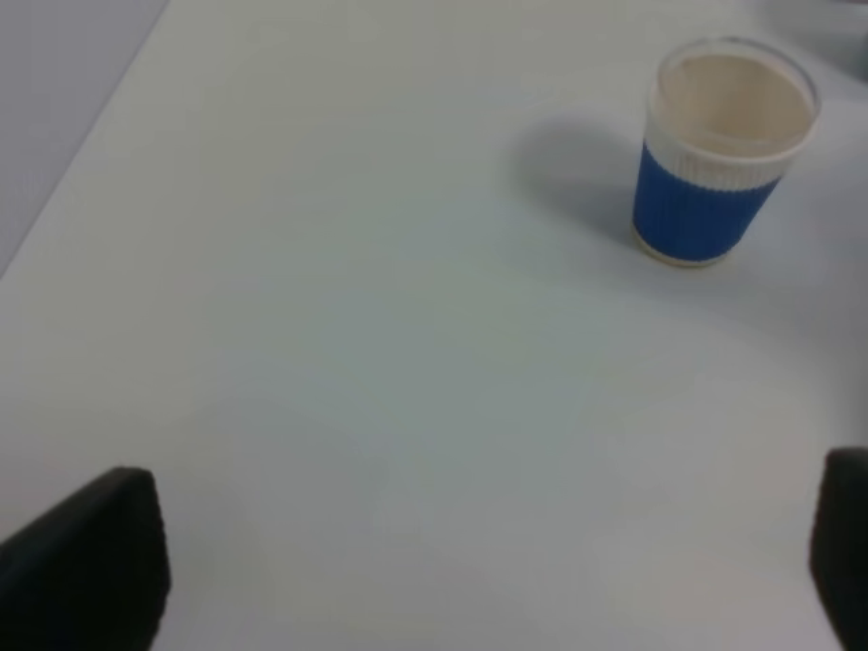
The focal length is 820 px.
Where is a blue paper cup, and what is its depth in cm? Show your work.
Location: (719, 155)
Edge pixels: (647, 106), (772, 190)
Apparent size = √((772 − 647)² + (190 − 106)²) = 151 px
True size ≈ 6.7 cm
Distance = focal length × true size / apparent size = 820 × 6.7 / 151 = 36.4 cm
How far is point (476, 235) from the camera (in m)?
0.441
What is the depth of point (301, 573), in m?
0.330
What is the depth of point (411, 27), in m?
0.532
